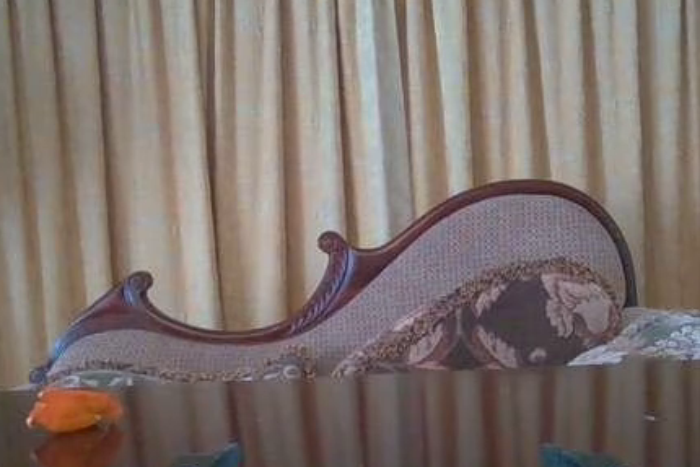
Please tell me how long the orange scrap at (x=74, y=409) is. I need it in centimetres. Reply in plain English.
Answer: The real-world length of the orange scrap at (x=74, y=409) comes to approximately 6 centimetres.
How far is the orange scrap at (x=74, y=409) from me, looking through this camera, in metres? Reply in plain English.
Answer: The z-distance from the camera to the orange scrap at (x=74, y=409) is 0.45 metres.
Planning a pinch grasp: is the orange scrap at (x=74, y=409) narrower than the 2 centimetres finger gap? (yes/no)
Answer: no
